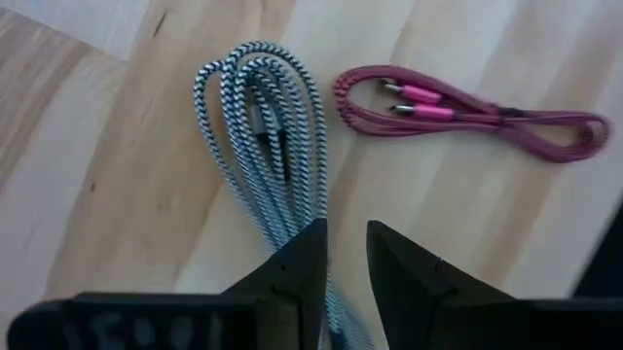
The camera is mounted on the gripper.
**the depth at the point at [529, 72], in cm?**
15.7 cm from the camera.

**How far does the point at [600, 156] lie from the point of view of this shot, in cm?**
Approximately 19.1 cm.

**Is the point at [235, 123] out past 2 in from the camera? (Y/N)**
Y

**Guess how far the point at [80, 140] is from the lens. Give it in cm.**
The point at [80, 140] sits about 10.8 cm away.

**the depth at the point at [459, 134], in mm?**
It's 155 mm away.

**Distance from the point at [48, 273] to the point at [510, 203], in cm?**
About 22.3 cm, straight-line.

